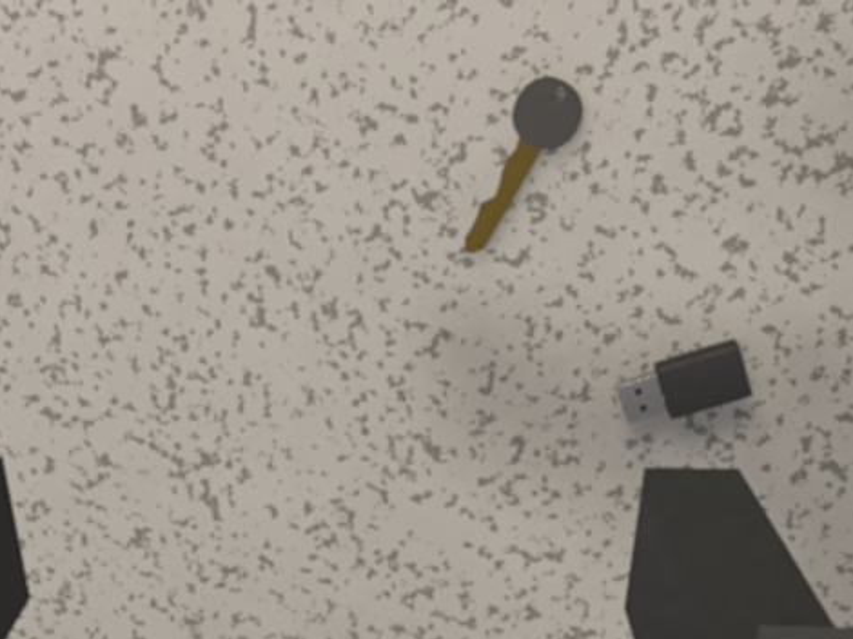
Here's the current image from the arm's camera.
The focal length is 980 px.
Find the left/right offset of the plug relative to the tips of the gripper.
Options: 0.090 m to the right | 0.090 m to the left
0.090 m to the right
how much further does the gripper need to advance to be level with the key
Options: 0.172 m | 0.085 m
0.172 m
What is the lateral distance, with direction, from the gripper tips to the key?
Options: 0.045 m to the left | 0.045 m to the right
0.045 m to the right
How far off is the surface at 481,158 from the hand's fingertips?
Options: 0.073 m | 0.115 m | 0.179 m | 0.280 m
0.179 m
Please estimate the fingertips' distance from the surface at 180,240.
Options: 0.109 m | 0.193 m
0.193 m
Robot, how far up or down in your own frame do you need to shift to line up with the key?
0.017 m up
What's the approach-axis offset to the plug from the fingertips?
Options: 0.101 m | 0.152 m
0.152 m
